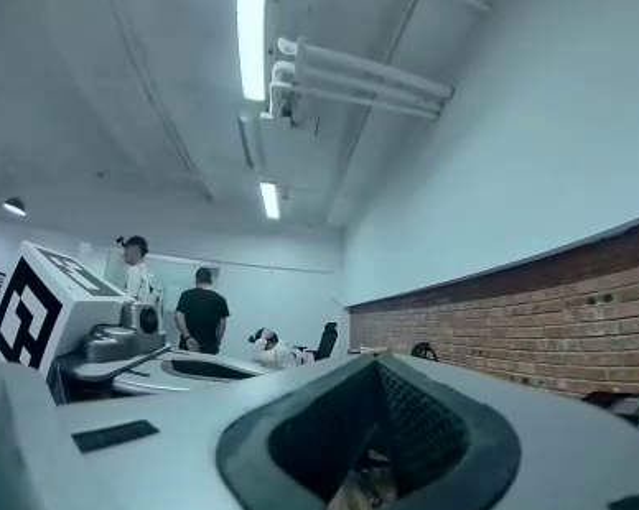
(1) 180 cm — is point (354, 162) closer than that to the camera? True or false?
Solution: False
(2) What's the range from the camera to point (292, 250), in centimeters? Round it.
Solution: 514 cm
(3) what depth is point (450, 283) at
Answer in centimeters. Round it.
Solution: 162 cm
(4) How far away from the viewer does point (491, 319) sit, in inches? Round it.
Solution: 46 in
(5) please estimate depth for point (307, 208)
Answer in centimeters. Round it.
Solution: 475 cm
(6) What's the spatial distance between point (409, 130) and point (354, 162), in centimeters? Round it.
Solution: 98 cm
